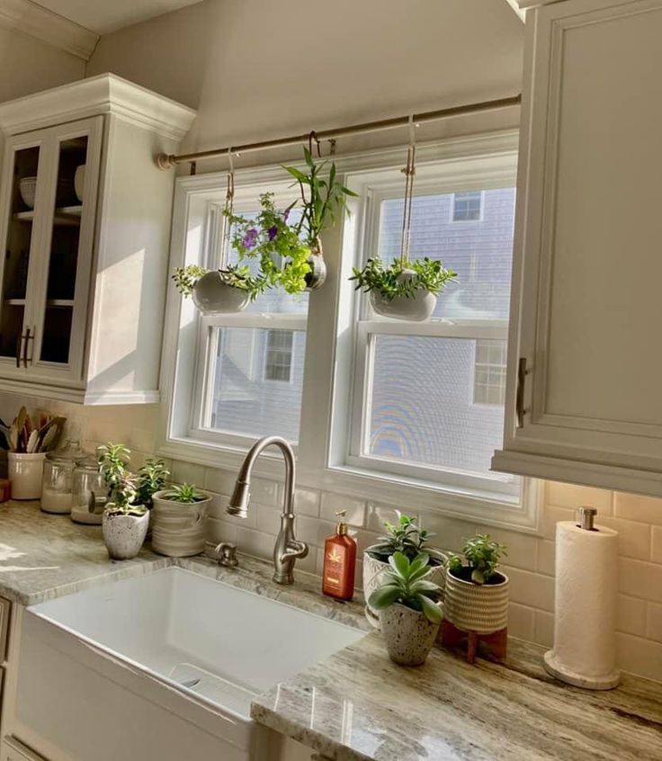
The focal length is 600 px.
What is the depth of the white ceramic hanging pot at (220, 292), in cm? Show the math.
Endpoints: (192, 294), (249, 294)
Physical size: about 18.0 cm
Apparent size = 249 - 192 = 57 px
Depth = focal length * physical size / apparent size = 600 * 18.0 / 57 = 189.5 cm
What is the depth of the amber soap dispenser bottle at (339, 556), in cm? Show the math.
Endpoints: (343, 511), (336, 599)
Physical size: about 24.4 cm
Apparent size = sqrt((343 - 336)^2 + (599 - 511)^2) = 88 px
Depth = focal length * physical size / apparent size = 600 * 24.4 / 88 = 166.4 cm
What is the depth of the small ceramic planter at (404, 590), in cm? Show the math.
Endpoints: (365, 593), (444, 593)
Physical size: about 19.7 cm
Apparent size = 444 - 365 = 79 px
Depth = focal length * physical size / apparent size = 600 * 19.7 / 79 = 149.6 cm
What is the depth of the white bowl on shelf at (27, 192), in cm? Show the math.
Endpoints: (33, 176), (29, 209)
Physical size: about 12.6 cm
Apparent size = sqrt((33 - 29)^2 + (209 - 176)^2) = 33 px
Depth = focal length * physical size / apparent size = 600 * 12.6 / 33 = 229.1 cm
